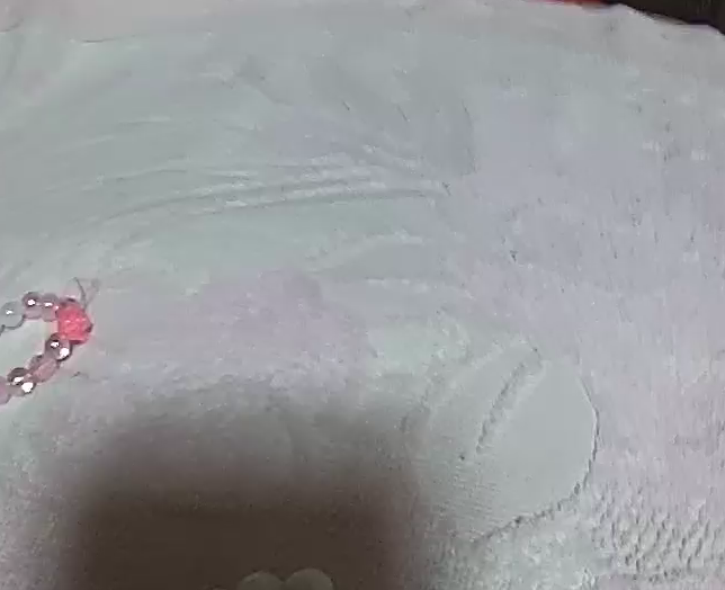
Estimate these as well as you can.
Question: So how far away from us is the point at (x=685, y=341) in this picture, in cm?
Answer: Roughly 19.3 cm.

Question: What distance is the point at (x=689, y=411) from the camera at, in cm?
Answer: About 17.2 cm from the camera.

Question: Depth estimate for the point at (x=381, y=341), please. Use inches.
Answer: Roughly 7.4 in.

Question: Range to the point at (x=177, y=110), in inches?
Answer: Looks like 12.9 in.

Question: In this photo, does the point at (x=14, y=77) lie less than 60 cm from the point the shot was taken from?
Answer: yes

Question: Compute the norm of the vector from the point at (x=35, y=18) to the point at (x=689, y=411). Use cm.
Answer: Roughly 51.9 cm in a straight line.

